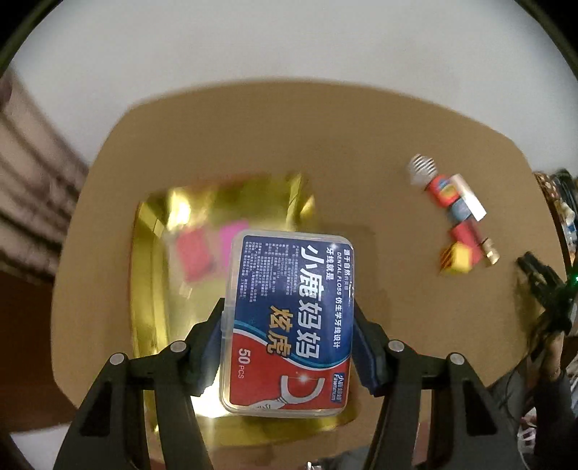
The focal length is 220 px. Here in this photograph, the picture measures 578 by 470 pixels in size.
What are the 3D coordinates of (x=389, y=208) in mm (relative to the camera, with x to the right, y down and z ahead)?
(134, -46, 259)

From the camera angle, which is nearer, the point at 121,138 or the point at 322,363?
the point at 322,363

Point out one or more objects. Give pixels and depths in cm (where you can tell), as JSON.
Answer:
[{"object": "clear dental floss box", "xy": [293, 322]}, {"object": "shiny gold tray", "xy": [152, 253], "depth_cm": 20.9}]

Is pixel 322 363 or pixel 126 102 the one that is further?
pixel 126 102

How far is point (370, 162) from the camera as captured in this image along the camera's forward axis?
0.285m

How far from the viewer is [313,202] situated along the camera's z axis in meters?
0.259

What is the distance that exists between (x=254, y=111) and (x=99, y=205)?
299 mm

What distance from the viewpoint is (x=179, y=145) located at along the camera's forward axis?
11.58 inches

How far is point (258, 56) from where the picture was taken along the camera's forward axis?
0.306 m

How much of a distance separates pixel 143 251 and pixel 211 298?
0.093m

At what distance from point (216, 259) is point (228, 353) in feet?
0.446

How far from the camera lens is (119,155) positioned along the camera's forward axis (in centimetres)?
29.2

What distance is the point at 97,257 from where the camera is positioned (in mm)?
219

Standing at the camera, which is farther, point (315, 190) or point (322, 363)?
point (315, 190)

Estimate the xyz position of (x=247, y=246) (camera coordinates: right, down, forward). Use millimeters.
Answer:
(-17, 1, 99)

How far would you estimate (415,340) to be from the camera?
0.203 metres

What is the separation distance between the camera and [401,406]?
0.043 m

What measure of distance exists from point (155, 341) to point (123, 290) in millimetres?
78
